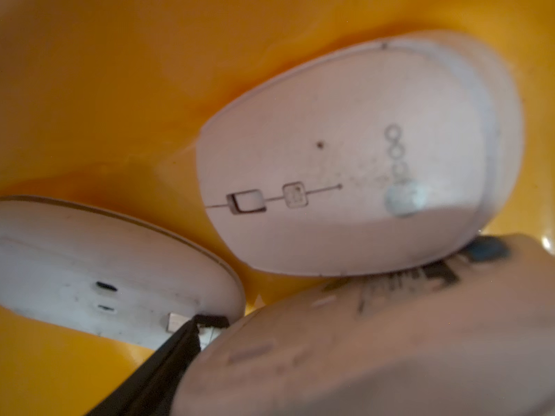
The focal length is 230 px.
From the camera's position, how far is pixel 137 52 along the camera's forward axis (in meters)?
0.079

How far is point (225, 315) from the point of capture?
0.326ft

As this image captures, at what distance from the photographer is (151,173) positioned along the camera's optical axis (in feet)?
0.326

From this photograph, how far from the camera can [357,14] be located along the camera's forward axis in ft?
0.199

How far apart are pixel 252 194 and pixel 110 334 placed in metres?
0.091

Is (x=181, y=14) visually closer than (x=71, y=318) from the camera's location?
Yes

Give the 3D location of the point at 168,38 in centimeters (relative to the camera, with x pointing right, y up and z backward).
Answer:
(-3.4, 5.0, -7.5)

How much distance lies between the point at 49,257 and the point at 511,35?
16.5 centimetres

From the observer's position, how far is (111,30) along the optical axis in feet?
0.253

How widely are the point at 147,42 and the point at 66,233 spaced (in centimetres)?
7.2

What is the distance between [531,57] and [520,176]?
0.032 meters

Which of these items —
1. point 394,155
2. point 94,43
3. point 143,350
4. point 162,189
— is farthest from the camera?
point 143,350

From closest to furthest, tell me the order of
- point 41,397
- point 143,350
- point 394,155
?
1. point 394,155
2. point 41,397
3. point 143,350

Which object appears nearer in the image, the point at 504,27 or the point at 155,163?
the point at 504,27

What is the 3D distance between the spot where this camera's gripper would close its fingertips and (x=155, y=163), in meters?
0.087

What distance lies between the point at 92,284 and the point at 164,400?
0.177 feet

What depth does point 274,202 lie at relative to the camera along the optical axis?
2.71 inches

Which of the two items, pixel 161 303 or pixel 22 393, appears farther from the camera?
pixel 22 393

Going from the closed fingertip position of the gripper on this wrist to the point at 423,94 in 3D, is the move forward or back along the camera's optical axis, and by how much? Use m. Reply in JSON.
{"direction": "back", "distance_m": 0.048}

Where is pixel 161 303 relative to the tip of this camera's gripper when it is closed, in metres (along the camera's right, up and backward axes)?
(-0.054, 0.014, -0.002)

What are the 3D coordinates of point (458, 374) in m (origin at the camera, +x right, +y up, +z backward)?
(0.035, -0.030, -0.042)

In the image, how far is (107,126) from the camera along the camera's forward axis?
0.094 meters

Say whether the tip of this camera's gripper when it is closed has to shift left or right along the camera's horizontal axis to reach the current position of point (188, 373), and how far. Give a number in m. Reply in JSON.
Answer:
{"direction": "left", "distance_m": 0.034}

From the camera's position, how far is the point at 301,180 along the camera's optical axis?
0.208 feet

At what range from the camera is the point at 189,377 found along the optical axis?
0.069 m

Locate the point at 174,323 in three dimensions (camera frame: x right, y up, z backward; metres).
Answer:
(-0.041, -0.044, -0.099)
